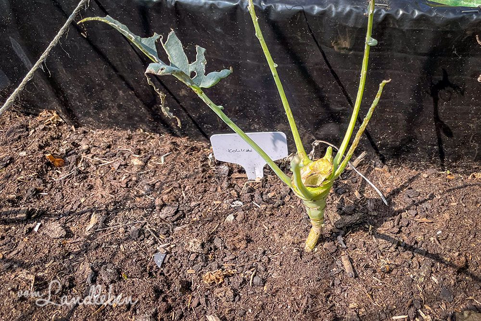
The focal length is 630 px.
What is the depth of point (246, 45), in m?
0.542
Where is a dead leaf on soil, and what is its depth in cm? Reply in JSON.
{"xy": [217, 276], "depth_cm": 50.9}
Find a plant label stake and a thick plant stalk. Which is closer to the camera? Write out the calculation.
Plant label stake: at (247, 153), depth ≈ 56.4 cm
Thick plant stalk: at (315, 221), depth ≈ 49.4 cm
Depths: 49.4 < 56.4
Closer: thick plant stalk
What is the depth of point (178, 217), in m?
0.555
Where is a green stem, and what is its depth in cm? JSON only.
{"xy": [242, 134], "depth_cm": 43.8}
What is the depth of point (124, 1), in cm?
54.5
